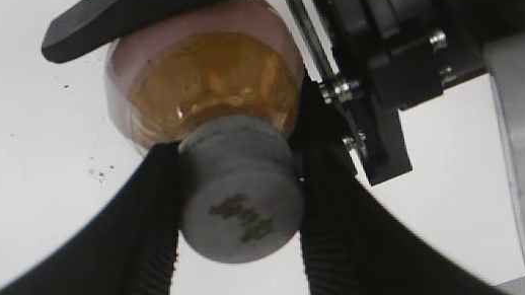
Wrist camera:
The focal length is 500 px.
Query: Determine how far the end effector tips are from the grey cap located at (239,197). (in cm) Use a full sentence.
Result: Measured at the fingertips, my distance to the grey cap located at (239,197) is 2.0 centimetres.
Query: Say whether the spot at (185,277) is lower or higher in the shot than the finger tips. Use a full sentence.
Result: The spot at (185,277) is lower in the shot.
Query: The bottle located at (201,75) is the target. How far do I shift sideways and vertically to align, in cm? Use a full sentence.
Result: In the wrist camera view, aligning the jaws with the bottle located at (201,75) takes a move of 1.0 centimetres to the left and 2.1 centimetres up.
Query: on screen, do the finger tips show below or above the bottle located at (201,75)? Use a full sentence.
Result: In the photo, the finger tips are below the bottle located at (201,75).
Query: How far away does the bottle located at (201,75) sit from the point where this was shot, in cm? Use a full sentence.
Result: The z-distance from the camera to the bottle located at (201,75) is 13.0 centimetres.
